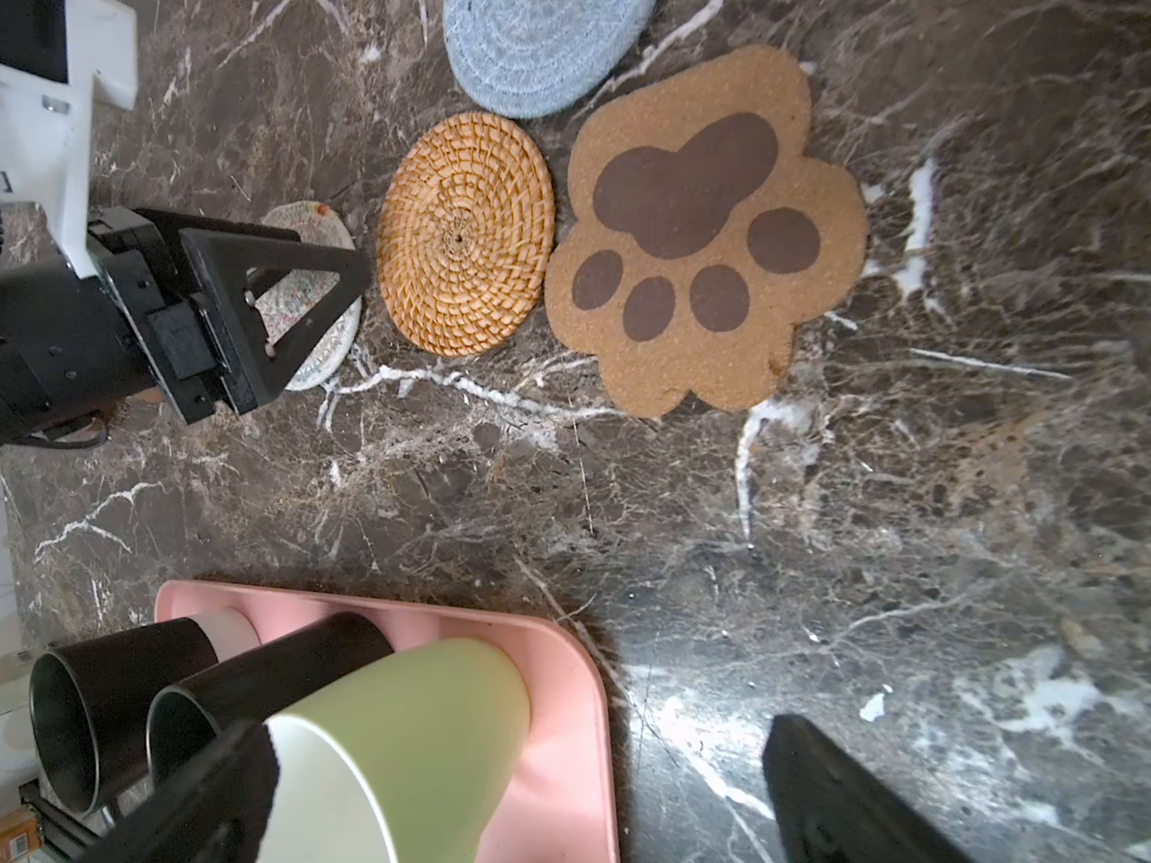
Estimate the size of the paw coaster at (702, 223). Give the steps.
Physical size ≈ 12.4 cm
Edge pixels: (626, 96), (771, 391)
Size in pixels = √((771 - 626)² + (391 - 96)²) = 329 px
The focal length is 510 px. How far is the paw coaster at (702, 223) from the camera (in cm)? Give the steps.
Depth = focal length × physical size / size in pixels = 510 × 12.4 / 329 = 19.2 cm
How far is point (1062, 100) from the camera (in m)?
0.147
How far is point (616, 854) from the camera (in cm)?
22.6
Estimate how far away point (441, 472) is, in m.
0.271
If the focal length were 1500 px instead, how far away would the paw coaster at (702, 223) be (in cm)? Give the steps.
Depth = focal length × physical size / size in pixels = 1500 × 12.4 / 329 = 56.5 cm
